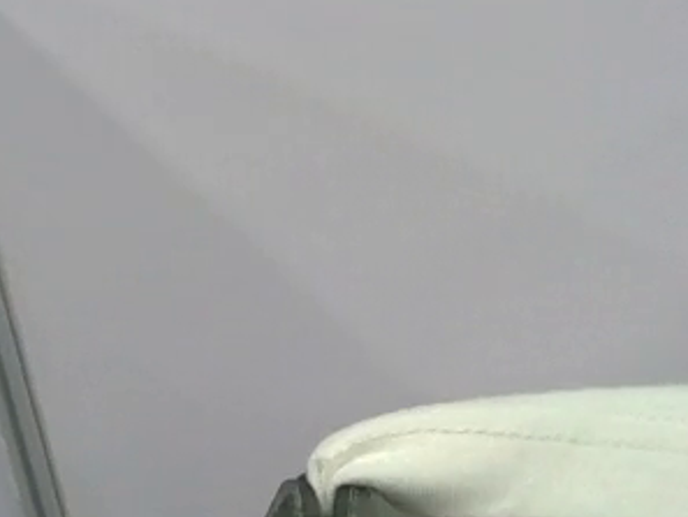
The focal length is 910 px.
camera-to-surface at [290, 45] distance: 788 mm
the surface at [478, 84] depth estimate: 795 mm
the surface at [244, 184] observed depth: 805 mm
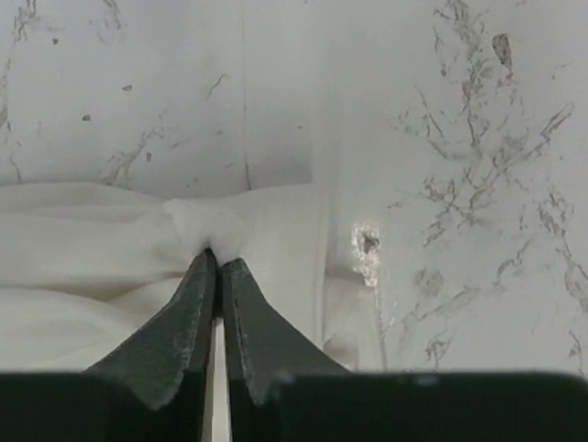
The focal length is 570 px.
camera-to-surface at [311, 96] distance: 250 mm
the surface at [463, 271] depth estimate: 264 mm
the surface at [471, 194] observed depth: 260 mm
